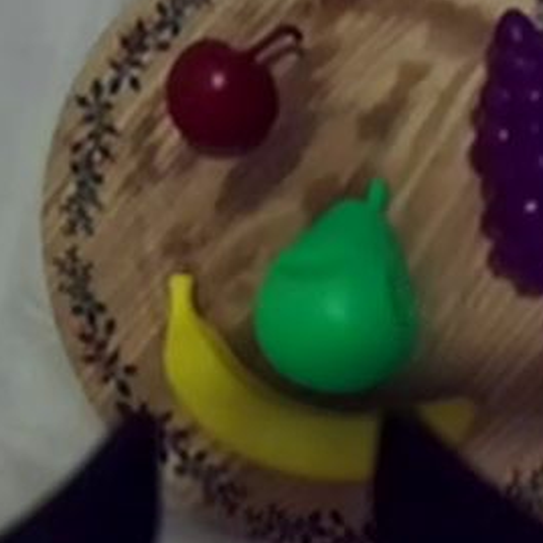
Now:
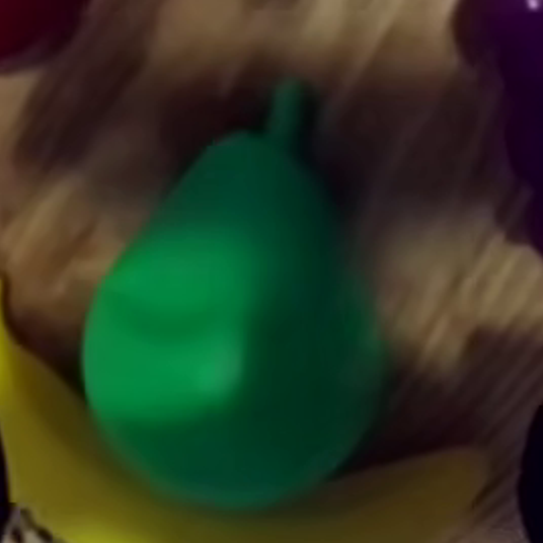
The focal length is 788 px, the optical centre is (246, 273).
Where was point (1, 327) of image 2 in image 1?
[190, 303]
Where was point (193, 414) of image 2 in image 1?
[318, 322]
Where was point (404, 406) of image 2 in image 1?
[428, 374]
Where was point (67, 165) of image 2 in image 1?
[245, 216]
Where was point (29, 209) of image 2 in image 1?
[218, 239]
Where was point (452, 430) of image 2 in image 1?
[457, 393]
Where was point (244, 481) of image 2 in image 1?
[338, 369]
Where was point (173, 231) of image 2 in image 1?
[315, 237]
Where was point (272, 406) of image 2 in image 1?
[359, 322]
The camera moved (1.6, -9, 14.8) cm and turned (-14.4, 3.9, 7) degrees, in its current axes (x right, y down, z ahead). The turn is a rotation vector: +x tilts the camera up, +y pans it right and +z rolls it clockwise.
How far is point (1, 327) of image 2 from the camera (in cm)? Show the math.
Same point in image 1: (190, 303)
Lens distortion: too large to triangulate
Depth by eye ≈ 22.3 cm
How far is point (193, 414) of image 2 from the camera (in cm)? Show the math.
Same point in image 1: (318, 322)
Lens distortion: small
Corrected for the turn = (318, 322) rotated by (14.4, -3.9, -7) degrees = (258, 117)
Shift in y = 117 - 414 = -297 px
Pixels from centre = 117 - 273 = -156 px
Depth = (focal length × move down - pixels from centre × move ahead) / shift = (788 × (-9) - (-156) × 14.8) / (-297) = (-7092 - (-2308.8)) / (-297) = -4783.2 / (-297) = 16.1 cm
